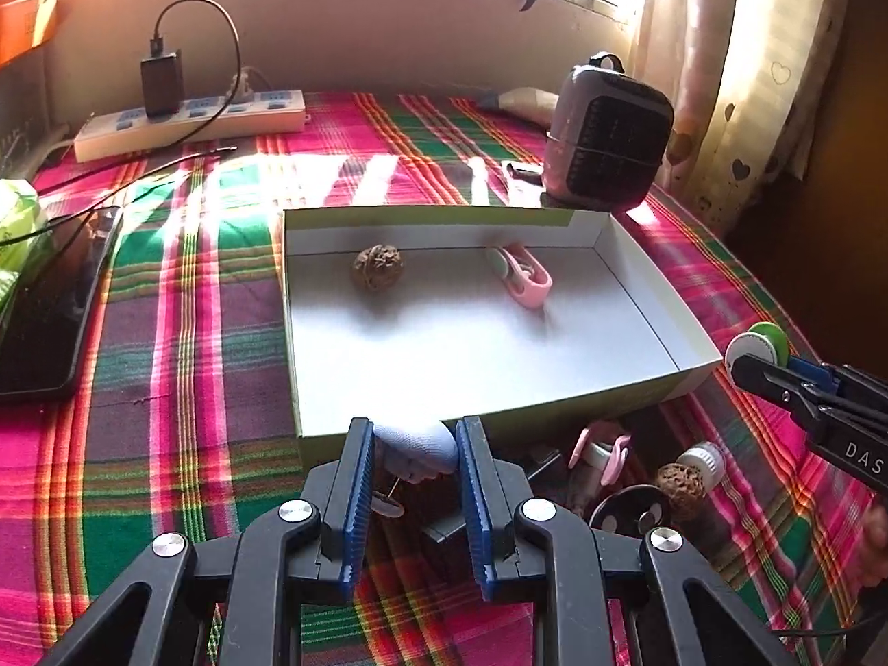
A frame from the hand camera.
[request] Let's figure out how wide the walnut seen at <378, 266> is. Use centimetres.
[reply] roughly 2.9 cm
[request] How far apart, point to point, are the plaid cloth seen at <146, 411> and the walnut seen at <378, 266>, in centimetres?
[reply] roughly 14.5 cm
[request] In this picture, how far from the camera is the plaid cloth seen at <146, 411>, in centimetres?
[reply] roughly 17.0 cm
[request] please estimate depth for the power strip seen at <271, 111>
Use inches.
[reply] roughly 14.6 in
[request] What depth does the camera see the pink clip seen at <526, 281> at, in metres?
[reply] roughly 0.250 m
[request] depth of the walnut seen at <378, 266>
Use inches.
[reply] roughly 9.1 in
